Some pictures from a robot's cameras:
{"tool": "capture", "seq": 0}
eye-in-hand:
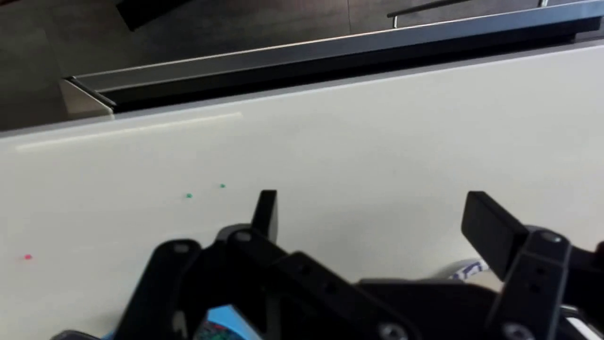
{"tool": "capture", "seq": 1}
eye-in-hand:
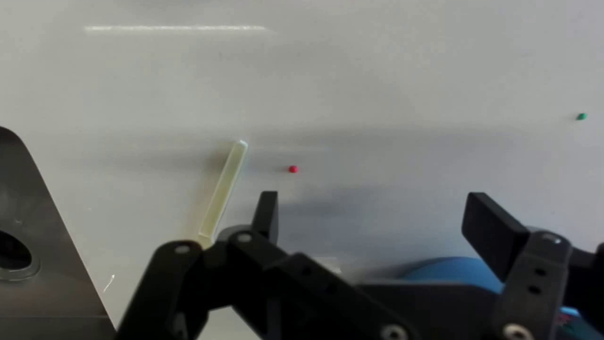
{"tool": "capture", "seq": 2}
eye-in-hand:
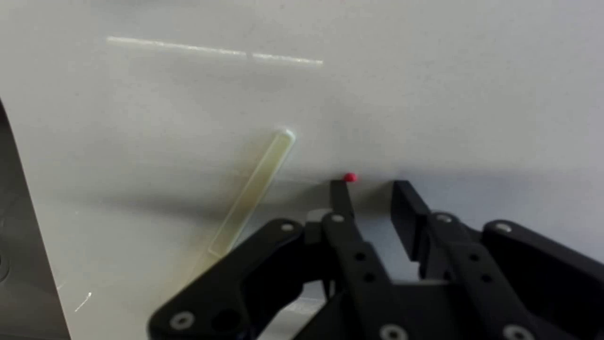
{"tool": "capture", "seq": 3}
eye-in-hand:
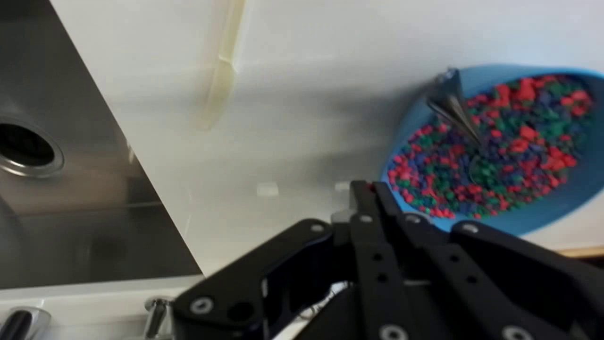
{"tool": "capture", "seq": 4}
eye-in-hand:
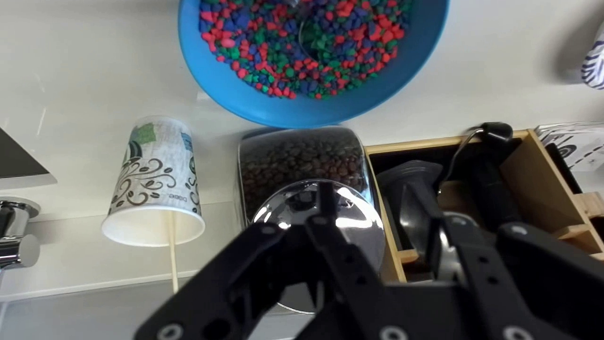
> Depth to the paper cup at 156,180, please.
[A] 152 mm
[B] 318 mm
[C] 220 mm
[B]
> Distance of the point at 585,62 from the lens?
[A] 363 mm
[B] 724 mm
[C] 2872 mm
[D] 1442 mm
[A]
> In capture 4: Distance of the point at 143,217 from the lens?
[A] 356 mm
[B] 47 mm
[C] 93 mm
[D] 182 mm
[A]
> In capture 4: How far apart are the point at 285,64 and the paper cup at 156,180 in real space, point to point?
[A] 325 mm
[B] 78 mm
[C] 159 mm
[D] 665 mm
[C]
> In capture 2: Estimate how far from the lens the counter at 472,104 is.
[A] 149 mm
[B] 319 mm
[A]
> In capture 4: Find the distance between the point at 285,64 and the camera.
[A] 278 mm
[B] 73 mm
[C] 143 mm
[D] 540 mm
[A]
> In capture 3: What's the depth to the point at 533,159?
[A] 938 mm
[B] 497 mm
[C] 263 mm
[C]
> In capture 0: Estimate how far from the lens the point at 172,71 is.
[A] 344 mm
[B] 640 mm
[A]
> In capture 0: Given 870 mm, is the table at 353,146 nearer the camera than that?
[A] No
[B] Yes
[B]
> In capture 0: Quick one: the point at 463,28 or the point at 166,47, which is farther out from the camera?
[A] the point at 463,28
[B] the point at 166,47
[B]
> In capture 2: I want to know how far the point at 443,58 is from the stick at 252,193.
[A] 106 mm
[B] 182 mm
[A]
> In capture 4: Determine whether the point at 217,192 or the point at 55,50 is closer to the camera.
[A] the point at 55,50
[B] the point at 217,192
[A]
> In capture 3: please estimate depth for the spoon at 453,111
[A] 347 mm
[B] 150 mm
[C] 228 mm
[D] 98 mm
[C]
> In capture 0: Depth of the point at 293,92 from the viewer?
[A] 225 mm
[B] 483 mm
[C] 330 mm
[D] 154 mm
[C]
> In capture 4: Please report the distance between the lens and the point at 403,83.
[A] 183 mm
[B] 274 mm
[B]
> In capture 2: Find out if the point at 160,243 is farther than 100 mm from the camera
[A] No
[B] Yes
[B]
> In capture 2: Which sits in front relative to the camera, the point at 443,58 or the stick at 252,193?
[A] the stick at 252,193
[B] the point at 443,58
[B]
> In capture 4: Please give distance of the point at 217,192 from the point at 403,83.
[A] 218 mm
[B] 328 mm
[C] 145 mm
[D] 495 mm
[B]
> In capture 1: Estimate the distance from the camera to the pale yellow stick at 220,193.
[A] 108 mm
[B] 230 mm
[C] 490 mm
[B]
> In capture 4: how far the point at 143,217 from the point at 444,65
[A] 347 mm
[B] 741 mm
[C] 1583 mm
[A]
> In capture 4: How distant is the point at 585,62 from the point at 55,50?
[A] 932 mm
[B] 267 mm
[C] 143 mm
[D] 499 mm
[D]
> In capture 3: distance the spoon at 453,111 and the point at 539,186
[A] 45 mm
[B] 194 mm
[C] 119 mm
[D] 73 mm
[C]
